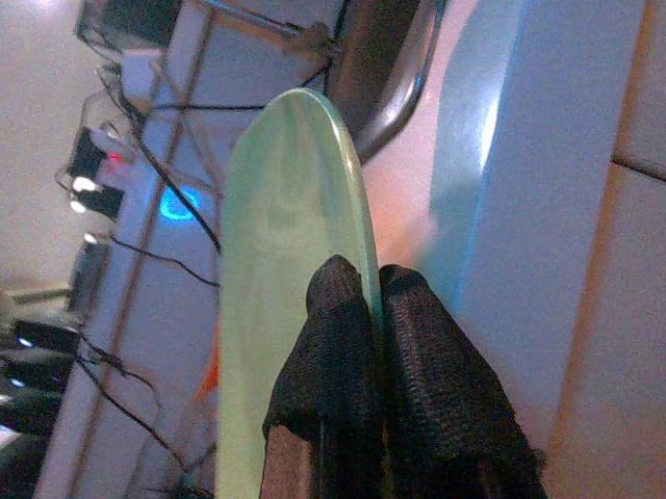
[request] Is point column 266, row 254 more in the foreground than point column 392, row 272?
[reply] No.
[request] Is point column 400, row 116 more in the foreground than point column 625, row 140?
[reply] No.
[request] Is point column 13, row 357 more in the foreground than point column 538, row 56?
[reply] No.
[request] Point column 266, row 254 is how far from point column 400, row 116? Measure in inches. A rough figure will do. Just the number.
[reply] 4
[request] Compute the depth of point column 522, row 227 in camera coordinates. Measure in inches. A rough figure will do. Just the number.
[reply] 5
